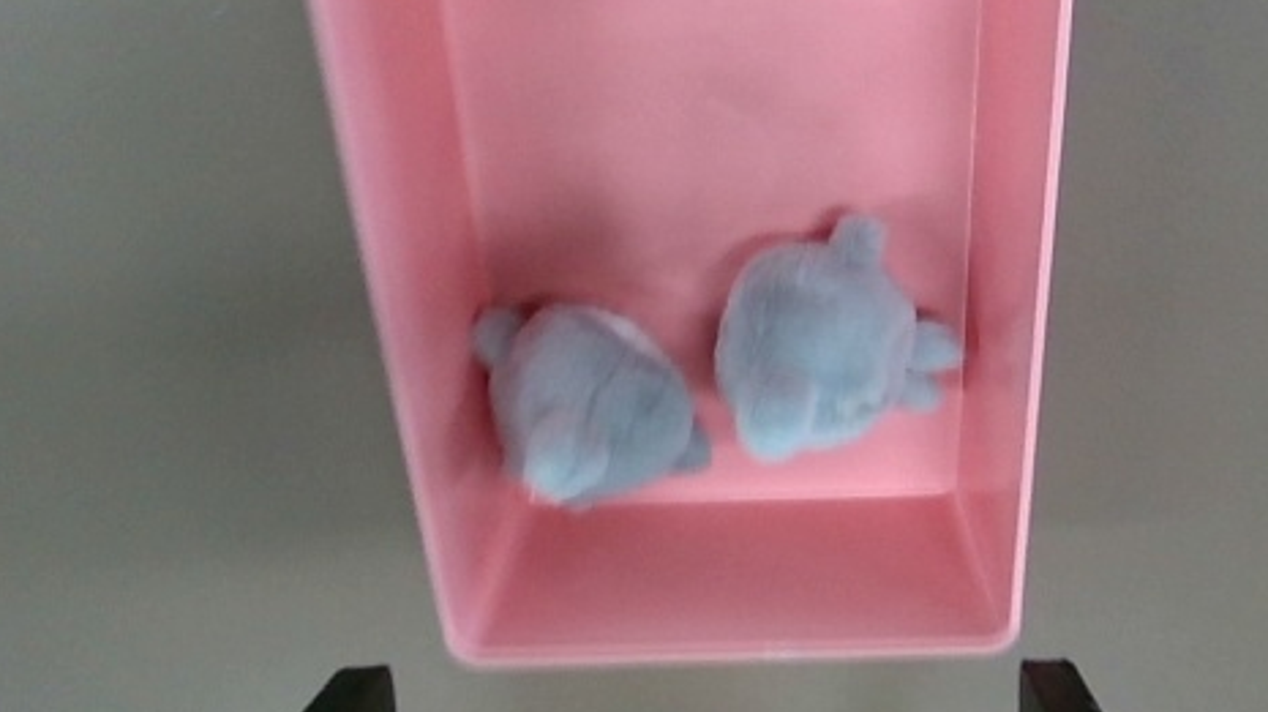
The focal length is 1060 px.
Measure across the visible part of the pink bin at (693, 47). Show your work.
Actual span ~ 24.3 cm
Edge pixels: (362, 261), (1054, 237)
Span in pixels = sqrt((1054 - 362)**2 + (261 - 237)**2) = 692 px
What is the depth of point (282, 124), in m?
0.447
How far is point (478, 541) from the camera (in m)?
0.473
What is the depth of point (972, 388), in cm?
48.2
